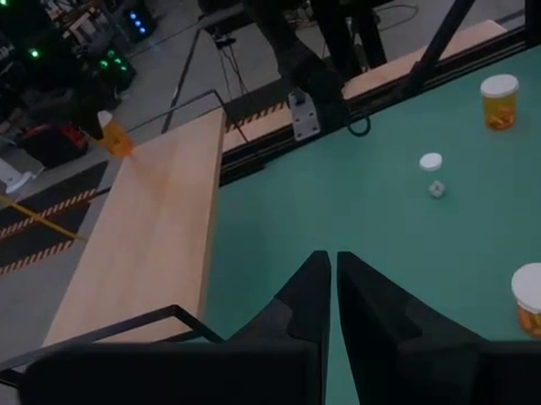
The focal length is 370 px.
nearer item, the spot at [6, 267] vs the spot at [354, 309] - the spot at [354, 309]
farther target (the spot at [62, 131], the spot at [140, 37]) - the spot at [140, 37]
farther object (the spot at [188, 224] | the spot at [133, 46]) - the spot at [133, 46]
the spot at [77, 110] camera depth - 0.48 metres
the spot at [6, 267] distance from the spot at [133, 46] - 3.50 metres
